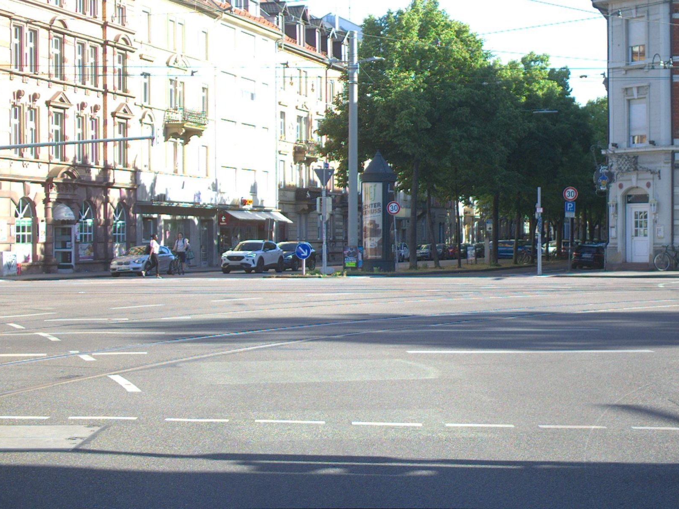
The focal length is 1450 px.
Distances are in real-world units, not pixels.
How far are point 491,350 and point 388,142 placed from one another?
178 feet

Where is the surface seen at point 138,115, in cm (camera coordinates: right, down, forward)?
(-1041, -716, 7530)

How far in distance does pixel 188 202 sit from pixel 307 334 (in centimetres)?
6029

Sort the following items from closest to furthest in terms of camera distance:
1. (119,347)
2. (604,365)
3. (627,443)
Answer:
1. (627,443)
2. (604,365)
3. (119,347)

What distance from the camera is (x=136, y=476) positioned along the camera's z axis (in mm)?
8624

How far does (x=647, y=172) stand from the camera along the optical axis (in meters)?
58.5

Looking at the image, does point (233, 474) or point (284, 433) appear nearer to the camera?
point (233, 474)

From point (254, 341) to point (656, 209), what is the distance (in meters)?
42.9

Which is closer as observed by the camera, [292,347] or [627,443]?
[627,443]

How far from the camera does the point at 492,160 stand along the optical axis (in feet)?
228

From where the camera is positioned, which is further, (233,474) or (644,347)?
(644,347)

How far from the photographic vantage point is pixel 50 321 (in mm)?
22247

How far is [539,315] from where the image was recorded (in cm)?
2355

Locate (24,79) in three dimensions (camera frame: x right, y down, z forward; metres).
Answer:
(-14.01, -7.74, 64.82)

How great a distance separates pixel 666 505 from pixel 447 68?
60898 mm

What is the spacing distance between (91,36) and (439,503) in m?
65.2

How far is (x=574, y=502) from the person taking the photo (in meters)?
8.12

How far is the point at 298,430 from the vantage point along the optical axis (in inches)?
411

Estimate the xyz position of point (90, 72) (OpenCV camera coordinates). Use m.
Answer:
(-12.14, -8.82, 71.00)

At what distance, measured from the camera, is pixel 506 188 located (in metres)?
78.8

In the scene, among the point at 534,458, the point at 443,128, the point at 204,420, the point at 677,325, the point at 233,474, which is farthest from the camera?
the point at 443,128

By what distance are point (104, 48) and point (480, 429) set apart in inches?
2511

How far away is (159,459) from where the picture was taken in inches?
360
